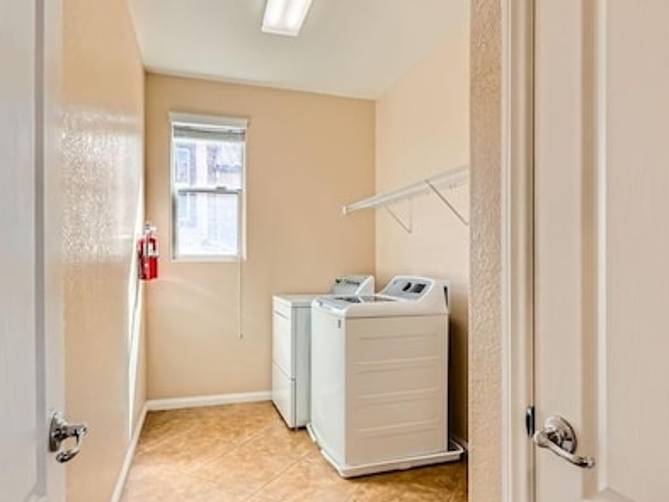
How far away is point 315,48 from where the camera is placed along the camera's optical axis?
10.0 ft

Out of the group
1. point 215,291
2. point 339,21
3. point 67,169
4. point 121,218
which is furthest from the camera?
point 215,291

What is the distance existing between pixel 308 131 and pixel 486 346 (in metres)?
3.25

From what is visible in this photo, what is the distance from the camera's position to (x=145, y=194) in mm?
3449

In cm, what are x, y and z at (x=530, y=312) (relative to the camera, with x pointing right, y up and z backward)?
(38, -12, -84)

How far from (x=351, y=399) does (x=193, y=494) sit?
966mm

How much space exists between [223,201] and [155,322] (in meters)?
1.16

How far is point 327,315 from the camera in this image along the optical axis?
105 inches

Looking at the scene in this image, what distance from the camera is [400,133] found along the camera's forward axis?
3630mm

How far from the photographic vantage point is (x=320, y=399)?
2788 millimetres

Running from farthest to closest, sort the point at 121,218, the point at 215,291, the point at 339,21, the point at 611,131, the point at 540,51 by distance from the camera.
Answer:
1. the point at 215,291
2. the point at 339,21
3. the point at 121,218
4. the point at 540,51
5. the point at 611,131

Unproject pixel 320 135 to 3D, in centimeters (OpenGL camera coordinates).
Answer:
(-13, 105, -395)

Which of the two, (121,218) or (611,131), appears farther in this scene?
(121,218)

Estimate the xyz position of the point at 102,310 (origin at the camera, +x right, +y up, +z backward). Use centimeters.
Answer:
(-98, -25, -179)

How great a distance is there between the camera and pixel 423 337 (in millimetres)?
2599

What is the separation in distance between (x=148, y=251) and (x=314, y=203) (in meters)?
1.50

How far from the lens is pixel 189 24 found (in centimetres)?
273

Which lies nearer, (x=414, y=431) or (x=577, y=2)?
(x=577, y=2)

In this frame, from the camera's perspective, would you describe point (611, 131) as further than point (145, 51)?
No

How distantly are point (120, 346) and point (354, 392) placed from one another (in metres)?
1.28

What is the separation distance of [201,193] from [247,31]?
1403mm

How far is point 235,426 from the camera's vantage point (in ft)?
10.4

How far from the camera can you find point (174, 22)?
2713 millimetres
